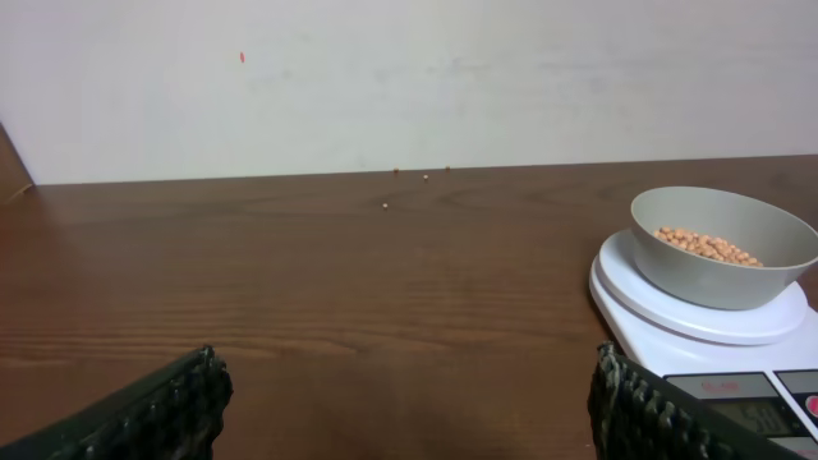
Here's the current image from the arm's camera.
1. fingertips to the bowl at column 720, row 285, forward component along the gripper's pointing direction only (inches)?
6.2 inches
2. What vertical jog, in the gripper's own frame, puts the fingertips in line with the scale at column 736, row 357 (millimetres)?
124 millimetres down
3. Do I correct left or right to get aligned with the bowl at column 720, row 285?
right
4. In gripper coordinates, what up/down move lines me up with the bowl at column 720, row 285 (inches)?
3.1 inches down
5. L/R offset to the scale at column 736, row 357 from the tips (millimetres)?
216 millimetres to the right
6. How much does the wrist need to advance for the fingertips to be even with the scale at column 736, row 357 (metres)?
0.138 metres
